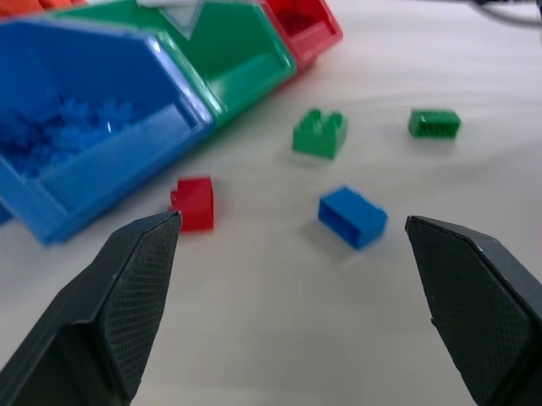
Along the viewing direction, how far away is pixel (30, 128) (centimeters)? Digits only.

25.6

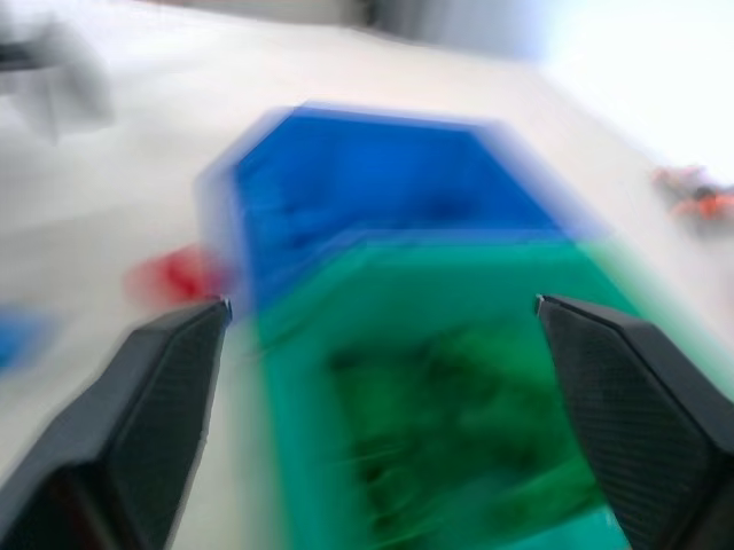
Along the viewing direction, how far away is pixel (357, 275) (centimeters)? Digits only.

18.2

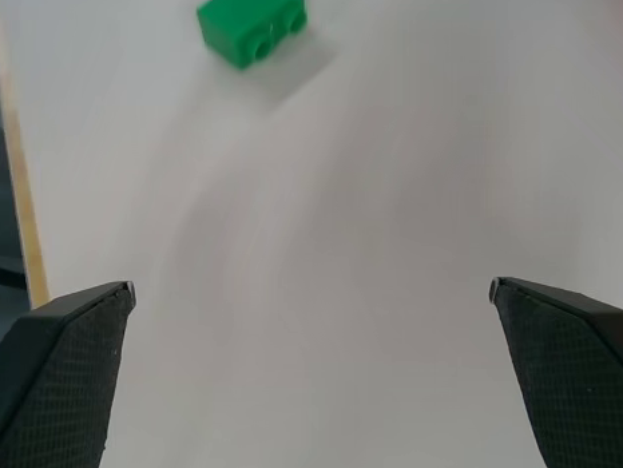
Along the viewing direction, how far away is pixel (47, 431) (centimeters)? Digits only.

6.3

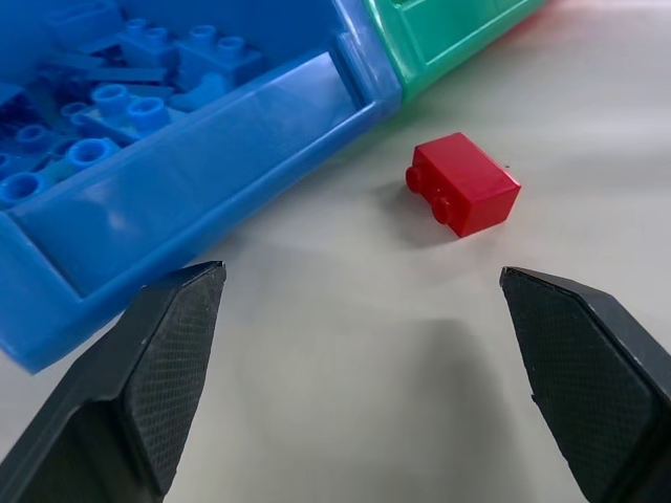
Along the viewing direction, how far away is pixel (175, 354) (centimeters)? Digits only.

7.0

